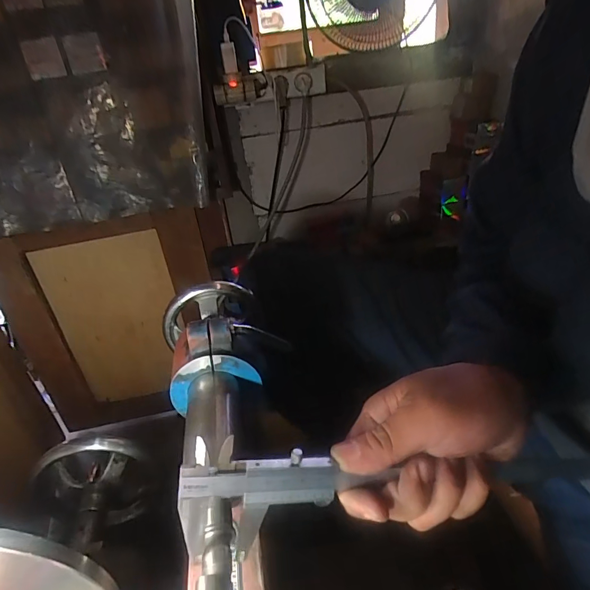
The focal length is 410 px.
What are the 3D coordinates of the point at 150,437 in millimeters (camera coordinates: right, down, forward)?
(-484, 476, 1357)

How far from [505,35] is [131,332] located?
116.1 centimetres

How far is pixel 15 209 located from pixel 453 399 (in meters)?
0.864

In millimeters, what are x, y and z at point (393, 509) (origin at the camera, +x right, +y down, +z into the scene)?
(58, 125, 237)

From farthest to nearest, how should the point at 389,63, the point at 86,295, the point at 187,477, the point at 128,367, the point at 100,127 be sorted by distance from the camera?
the point at 128,367
the point at 86,295
the point at 389,63
the point at 100,127
the point at 187,477

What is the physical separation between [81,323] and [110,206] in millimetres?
443

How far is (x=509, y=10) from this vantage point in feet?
2.693

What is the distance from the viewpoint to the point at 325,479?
23.8 cm

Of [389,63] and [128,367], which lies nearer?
[389,63]

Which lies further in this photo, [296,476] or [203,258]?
[203,258]

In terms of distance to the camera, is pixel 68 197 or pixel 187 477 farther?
pixel 68 197

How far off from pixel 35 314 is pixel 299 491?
1.126 meters

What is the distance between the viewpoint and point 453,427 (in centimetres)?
22.9

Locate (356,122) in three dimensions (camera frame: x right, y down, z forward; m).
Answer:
(0.149, -0.421, 0.990)

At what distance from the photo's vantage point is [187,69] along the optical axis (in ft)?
2.503

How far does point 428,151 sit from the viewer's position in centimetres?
107.9

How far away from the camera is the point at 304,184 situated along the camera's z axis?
106.9 cm

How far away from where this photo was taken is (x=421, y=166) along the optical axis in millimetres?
1095

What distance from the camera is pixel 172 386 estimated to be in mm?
356

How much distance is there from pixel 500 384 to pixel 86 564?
0.261 meters

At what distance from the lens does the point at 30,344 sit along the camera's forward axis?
3.783ft

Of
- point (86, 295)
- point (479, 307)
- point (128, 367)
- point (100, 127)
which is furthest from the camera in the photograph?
point (128, 367)

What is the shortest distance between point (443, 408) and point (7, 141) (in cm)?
89.2
